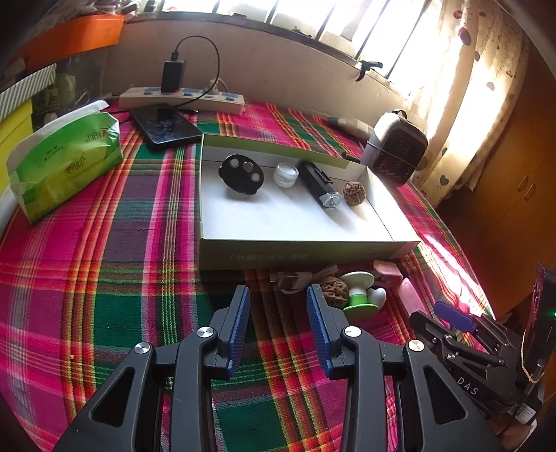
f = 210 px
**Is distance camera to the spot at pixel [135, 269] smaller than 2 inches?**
no

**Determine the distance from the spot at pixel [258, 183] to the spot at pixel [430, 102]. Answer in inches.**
It comes to 24.0 inches.

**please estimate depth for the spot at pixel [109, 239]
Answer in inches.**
Estimated at 5.2 inches.

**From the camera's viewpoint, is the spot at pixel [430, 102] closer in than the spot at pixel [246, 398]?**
no

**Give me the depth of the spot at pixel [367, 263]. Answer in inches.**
About 8.3 inches from the camera.

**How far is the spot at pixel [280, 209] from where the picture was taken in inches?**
I'd say 8.6 inches.

